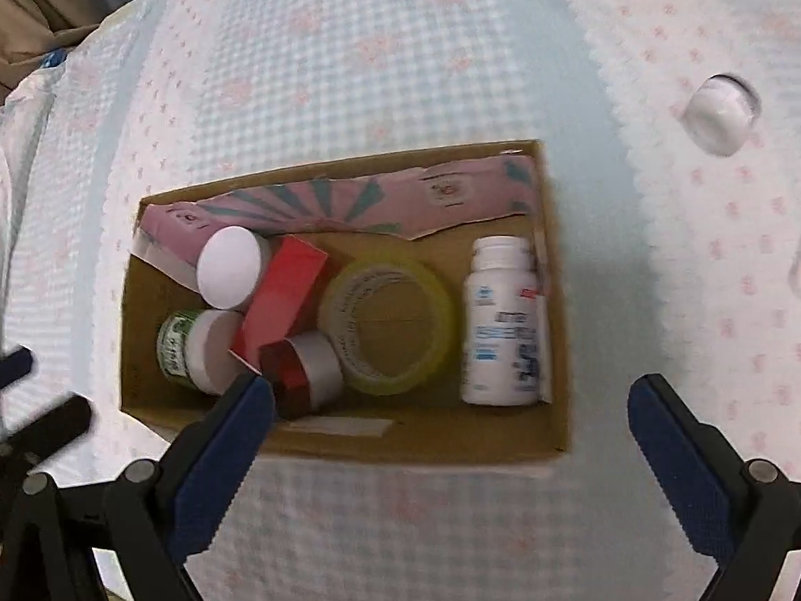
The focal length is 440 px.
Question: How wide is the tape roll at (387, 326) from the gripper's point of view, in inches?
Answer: Approx. 3.6 inches

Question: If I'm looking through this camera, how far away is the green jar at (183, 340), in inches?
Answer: Approx. 11.5 inches

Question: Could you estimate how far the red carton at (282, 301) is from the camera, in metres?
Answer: Approx. 0.311 metres

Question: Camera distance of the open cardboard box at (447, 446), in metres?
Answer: Approx. 0.208 metres

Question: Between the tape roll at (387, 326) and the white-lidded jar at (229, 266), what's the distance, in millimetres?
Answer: Approx. 139 millimetres

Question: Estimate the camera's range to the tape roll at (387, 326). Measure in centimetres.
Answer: Approx. 31.8 centimetres

